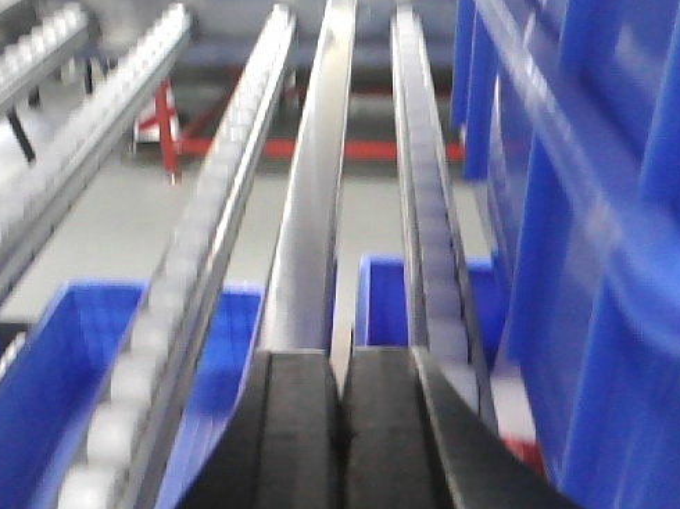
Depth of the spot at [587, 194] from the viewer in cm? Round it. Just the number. 21
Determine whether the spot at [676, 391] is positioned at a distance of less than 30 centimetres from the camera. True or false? True.
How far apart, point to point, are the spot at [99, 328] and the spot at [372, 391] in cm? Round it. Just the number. 113
